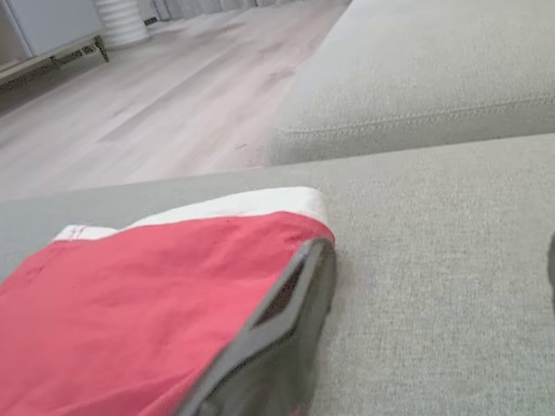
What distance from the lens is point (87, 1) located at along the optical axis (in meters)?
3.02

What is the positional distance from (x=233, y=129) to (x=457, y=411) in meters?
1.59

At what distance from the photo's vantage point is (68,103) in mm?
2538

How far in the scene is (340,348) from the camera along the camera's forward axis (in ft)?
0.72

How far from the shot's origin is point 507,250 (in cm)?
23.9

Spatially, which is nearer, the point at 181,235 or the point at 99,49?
the point at 181,235

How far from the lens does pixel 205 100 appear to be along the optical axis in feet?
6.84

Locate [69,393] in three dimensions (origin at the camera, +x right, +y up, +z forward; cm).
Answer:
(-6.8, -6.3, 20.4)

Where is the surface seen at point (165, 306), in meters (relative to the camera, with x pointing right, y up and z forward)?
(-0.044, -0.041, 0.239)

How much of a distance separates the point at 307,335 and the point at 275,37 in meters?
2.88

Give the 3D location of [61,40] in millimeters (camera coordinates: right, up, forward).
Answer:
(-986, 796, 2872)

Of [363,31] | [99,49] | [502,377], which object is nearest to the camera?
[502,377]

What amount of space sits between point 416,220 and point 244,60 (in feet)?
7.59

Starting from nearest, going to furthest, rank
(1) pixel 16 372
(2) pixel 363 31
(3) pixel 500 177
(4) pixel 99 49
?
1. (1) pixel 16 372
2. (3) pixel 500 177
3. (2) pixel 363 31
4. (4) pixel 99 49

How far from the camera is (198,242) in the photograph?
0.870 ft

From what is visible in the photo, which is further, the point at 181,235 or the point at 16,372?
the point at 181,235

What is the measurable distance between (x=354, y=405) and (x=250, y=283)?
74 millimetres

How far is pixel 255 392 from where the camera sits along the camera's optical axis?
78 mm

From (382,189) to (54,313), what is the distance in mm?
186

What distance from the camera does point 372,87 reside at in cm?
61.2

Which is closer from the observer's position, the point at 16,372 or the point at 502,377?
the point at 502,377

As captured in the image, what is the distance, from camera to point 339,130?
0.59m

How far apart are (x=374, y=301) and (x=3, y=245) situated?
0.974 ft
